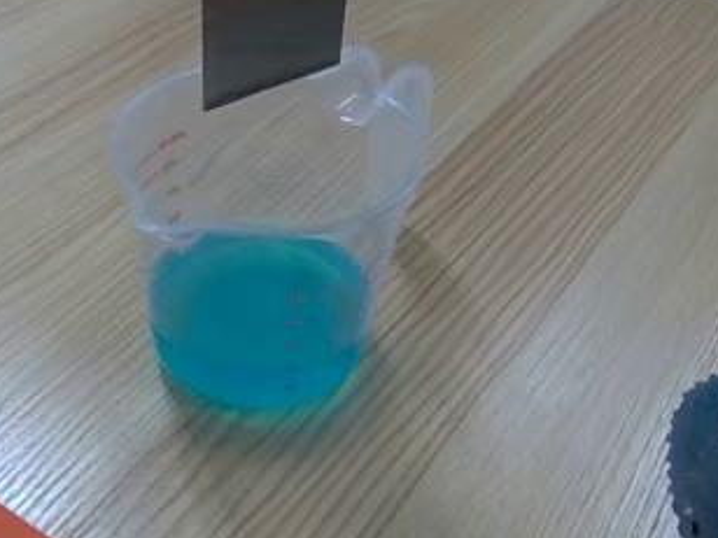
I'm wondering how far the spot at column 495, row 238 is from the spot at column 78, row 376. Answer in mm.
About 179 mm apart.

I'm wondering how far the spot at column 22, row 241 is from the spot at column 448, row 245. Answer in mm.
About 172 mm apart.

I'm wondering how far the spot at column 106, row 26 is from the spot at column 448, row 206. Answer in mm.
About 225 mm apart.

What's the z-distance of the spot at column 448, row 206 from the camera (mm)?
Roughly 403 mm.

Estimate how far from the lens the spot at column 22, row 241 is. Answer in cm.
About 35.9 cm from the camera.

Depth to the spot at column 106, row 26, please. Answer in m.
It's about 0.499 m away.

